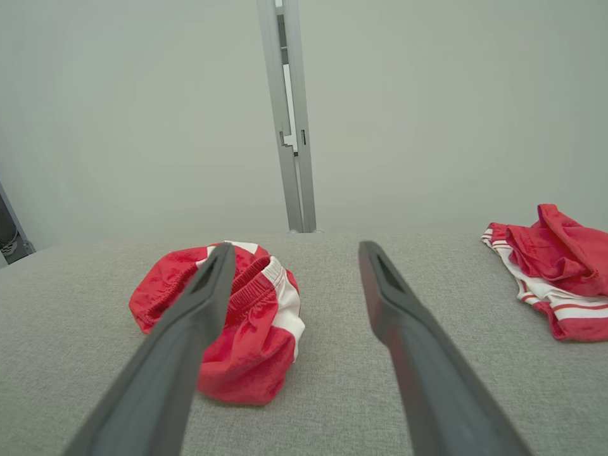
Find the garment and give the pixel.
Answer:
(254,329)

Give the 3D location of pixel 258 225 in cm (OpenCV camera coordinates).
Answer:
(-13.1, -0.8, 88.2)

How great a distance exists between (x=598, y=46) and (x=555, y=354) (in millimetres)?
662

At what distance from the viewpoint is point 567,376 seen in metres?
0.245

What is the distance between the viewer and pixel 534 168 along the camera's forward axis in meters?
0.704

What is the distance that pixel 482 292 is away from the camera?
34.2 centimetres

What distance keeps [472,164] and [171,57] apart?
0.748 metres

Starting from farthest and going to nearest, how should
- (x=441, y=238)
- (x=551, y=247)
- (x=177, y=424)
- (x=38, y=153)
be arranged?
(x=38, y=153), (x=441, y=238), (x=551, y=247), (x=177, y=424)

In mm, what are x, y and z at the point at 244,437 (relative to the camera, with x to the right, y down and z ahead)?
(-43, 153, 223)

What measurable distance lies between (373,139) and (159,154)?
1.866ft

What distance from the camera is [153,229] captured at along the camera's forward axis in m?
0.946

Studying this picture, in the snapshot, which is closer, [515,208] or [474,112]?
[474,112]

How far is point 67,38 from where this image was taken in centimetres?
74.2

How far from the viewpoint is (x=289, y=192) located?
2.711ft

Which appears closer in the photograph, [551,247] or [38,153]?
[551,247]

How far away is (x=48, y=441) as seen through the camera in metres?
0.230

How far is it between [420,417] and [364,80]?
0.728 metres

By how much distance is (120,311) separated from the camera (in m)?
0.364
